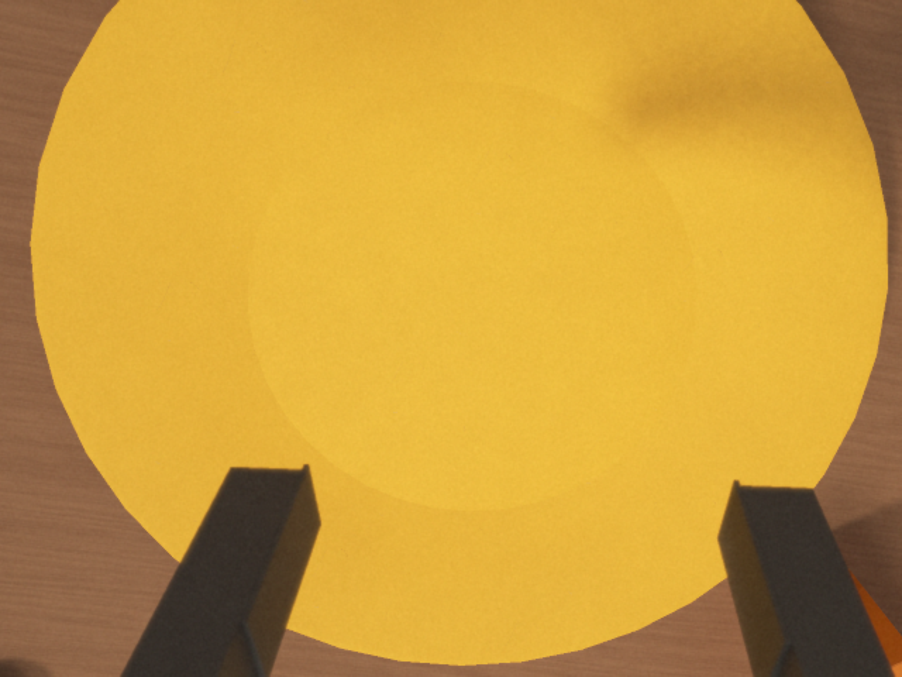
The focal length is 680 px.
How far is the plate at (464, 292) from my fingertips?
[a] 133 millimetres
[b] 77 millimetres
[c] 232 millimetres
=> a
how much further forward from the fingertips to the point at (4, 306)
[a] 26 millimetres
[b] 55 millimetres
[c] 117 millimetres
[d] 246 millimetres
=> c
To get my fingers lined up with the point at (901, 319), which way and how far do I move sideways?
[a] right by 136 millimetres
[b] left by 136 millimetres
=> a
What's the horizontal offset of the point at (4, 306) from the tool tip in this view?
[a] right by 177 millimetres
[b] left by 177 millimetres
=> b
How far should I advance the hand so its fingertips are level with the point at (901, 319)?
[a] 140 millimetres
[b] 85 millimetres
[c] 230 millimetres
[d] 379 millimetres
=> a
